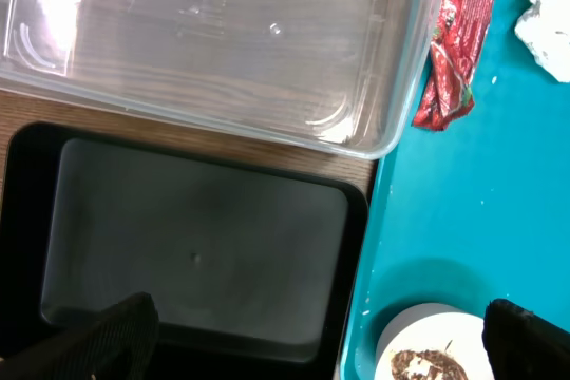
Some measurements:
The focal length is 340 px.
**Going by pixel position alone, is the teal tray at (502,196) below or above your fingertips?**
Above.

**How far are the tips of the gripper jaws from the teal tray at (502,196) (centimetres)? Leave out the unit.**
27.5

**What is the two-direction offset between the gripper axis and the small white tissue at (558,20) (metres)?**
right 0.189 / up 0.075

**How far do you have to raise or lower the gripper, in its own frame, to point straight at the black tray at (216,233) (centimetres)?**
down 9.6

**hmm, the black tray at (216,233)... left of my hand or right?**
left

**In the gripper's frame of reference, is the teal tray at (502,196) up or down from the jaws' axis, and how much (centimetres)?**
down 7.0

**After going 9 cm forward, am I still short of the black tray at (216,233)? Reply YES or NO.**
YES.

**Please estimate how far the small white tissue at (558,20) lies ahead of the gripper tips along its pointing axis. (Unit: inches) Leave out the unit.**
9.1

